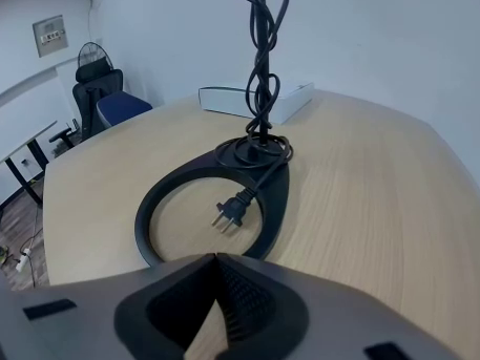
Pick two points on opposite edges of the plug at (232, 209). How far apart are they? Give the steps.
Actual size ≈ 2.6 cm
Edge pixels: (219, 203), (244, 214)
Size in pixels = √((244 - 219)² + (214 - 203)²) = 27 px
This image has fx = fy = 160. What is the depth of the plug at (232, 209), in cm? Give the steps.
Depth = focal length · actual size / size in pixels = 160 · 2.6 / 27 = 15.4 cm
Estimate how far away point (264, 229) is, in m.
0.133
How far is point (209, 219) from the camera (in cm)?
16.2
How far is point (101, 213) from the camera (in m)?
0.184
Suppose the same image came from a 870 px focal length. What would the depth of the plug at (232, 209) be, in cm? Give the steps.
Depth = focal length · actual size / size in pixels = 870 · 2.6 / 27 = 83.8 cm
